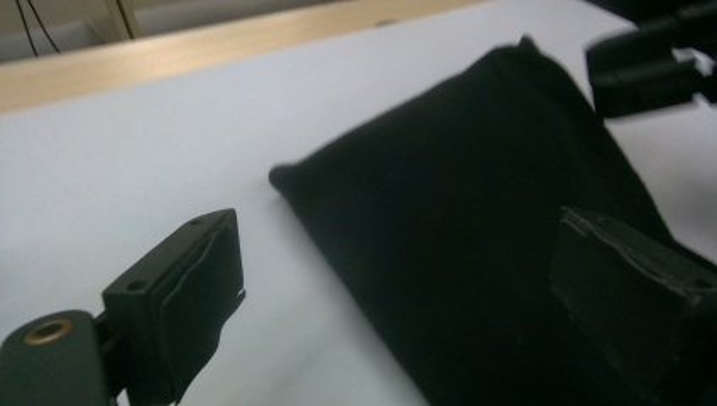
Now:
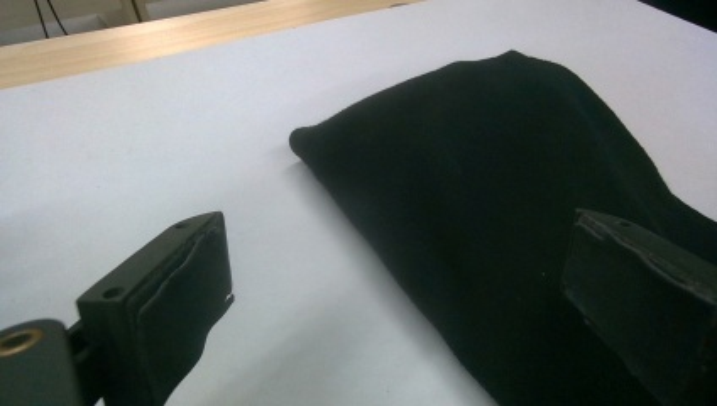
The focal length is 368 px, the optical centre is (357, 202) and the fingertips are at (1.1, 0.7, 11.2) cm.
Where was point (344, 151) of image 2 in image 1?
[322, 188]
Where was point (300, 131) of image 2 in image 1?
[278, 166]
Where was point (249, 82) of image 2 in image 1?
[233, 109]
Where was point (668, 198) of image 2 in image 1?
[653, 217]
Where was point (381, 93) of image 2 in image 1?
[363, 122]
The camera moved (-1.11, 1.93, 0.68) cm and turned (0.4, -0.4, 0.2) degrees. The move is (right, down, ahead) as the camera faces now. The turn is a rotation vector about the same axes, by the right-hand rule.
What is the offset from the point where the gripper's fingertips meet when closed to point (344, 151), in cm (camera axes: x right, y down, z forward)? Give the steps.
In image 1: (322, 188)
Lens distortion: small
With the camera's turn undone = (322, 188) rotated by (-0.4, 0.4, -0.2) degrees = (325, 191)
Disparity in y = 191 − 151 = 40 px
Pixels from centre = 191 − 202 = -11 px
Depth = (focal length × move down − pixels from centre × move ahead) / disparity = (368 × 1.93 − (-11) × 0.68) / 40 = (710.24 − (-7.48)) / 40 = 717.72 / 40 = 17.9 cm
Right of the camera = (x − centre x) × depth / focal length = (344 − 357) × 17.9 / 368 = -0.6 cm
Down from the camera = (y − centre y) × depth / focal length = (151 − 202) × 17.9 / 368 = -2.5 cm
From the fingertips = (right, down, depth) − fingertips = (-0.6, -2.5, 17.9) − (1.1, 0.7, 11.2) = (-1.7, -3.2, 6.7) cm
Between the fingers? no
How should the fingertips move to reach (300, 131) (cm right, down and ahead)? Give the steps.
In image 1: (278, 166)
Lens distortion: small
With the camera's turn undone = (278, 166) rotated by (-0.4, 0.4, -0.2) degrees = (281, 169)
Disparity in y = 169 − 131 = 38 px
Pixels from centre = 169 − 202 = -33 px
Depth = (focal length × move down − pixels from centre × move ahead) / disparity = (368 × 1.93 − (-33) × 0.68) / 38 = (710.24 − (-22.44)) / 38 = 732.68 / 38 = 19.3 cm
Right of the camera = (x − centre x) × depth / focal length = (300 − 357) × 19.3 / 368 = -3.0 cm
Down from the camera = (y − centre y) × depth / focal length = (131 − 202) × 19.3 / 368 = -3.7 cm
From the fingertips = (right, down, depth) − fingertips = (-3.0, -3.7, 19.3) − (1.1, 0.7, 11.2) = (-4.1, -4.4, 8.1) cm
Between the fingers? no
